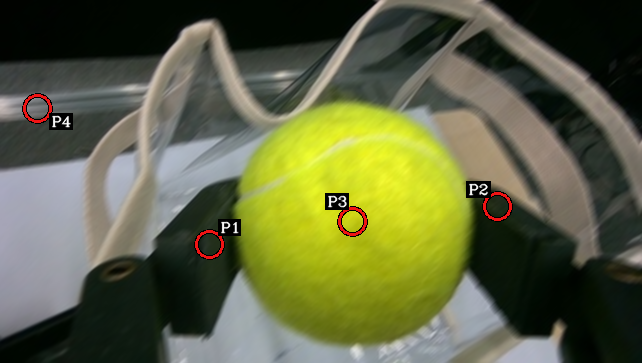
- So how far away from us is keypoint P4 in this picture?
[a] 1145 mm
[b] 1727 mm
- a
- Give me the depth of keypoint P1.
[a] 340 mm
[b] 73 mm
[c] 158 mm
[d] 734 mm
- b
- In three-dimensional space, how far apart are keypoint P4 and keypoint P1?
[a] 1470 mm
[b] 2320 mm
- a
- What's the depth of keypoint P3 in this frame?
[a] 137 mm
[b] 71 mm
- b
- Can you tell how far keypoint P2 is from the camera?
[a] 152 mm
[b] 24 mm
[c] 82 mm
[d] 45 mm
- c
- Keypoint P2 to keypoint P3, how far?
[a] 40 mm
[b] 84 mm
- a
